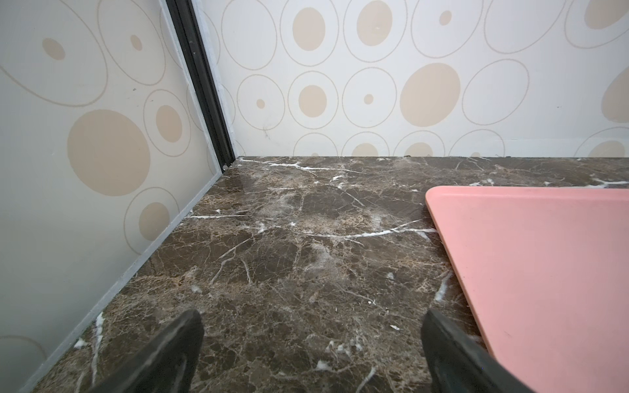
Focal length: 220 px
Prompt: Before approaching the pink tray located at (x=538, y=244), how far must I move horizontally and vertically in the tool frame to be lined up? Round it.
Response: right by 25 centimetres, down by 7 centimetres

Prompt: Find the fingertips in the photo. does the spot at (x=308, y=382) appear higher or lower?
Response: lower

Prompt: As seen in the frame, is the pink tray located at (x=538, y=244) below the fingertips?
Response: no

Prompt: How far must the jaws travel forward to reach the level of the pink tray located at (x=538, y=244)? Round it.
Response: ~13 centimetres

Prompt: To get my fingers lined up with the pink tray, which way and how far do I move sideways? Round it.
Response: right by 25 centimetres

